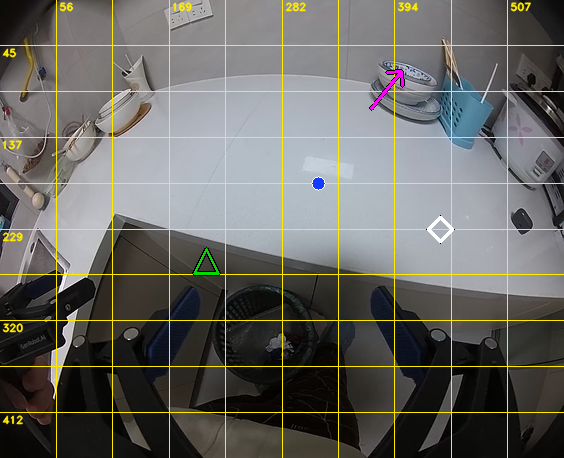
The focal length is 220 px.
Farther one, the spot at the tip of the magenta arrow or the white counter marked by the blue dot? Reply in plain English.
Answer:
The spot at the tip of the magenta arrow is the farther one.
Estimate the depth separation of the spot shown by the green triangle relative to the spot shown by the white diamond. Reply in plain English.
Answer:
10.5in.
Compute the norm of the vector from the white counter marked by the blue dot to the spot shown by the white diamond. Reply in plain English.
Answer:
I'd say 8.2in.
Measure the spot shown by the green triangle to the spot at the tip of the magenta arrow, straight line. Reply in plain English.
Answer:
The distance is about 29.1in.
